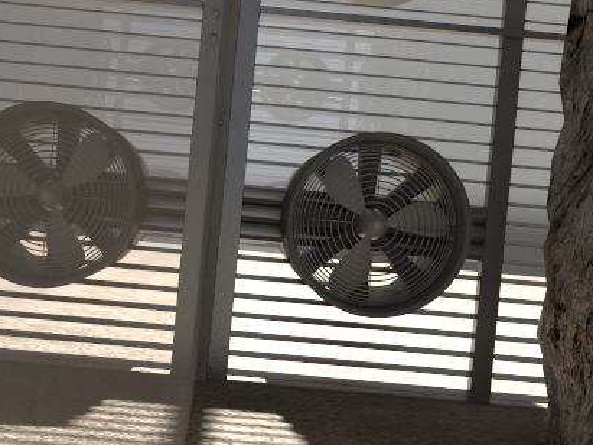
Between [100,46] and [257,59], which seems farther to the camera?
[257,59]

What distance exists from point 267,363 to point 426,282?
6.47 ft

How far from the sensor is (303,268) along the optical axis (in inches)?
434

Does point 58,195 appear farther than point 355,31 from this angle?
No

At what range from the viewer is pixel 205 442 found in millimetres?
9024

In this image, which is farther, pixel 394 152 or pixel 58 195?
pixel 394 152

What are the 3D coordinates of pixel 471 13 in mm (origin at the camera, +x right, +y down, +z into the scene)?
(1700, -2035, 12575)

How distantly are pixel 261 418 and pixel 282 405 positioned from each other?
814mm

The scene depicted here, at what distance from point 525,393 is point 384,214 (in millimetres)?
2325

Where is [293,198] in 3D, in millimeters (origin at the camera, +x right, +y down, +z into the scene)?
(-27, -204, 11006)

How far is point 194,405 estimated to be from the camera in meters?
10.7

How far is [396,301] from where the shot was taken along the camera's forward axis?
11445 mm

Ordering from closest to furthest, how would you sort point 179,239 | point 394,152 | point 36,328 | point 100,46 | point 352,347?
point 36,328, point 100,46, point 179,239, point 394,152, point 352,347

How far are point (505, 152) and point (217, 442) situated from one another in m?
4.82

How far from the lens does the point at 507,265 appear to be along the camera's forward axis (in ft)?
41.4

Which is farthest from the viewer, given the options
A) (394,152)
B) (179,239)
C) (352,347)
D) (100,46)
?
(352,347)

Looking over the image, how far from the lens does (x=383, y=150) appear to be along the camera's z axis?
11.4m

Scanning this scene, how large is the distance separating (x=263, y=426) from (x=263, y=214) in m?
2.95

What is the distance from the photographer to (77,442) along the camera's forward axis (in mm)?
1446

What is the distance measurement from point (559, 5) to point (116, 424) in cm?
1101

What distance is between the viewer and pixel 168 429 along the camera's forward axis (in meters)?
4.64

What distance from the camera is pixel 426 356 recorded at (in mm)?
12588

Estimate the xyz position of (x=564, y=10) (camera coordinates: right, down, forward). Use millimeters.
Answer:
(2618, -2065, 12622)
